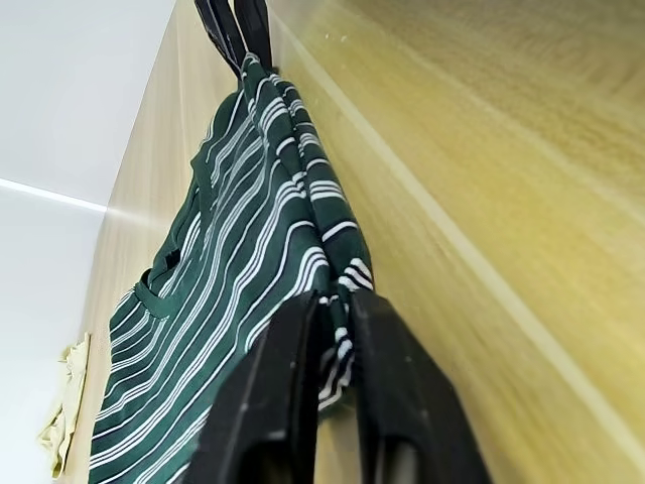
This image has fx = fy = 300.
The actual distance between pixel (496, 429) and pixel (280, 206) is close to 11 centimeters.
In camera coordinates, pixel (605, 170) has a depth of 7 centimeters.
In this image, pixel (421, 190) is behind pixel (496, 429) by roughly 3 centimeters.
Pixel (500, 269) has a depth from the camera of 8 centimeters.
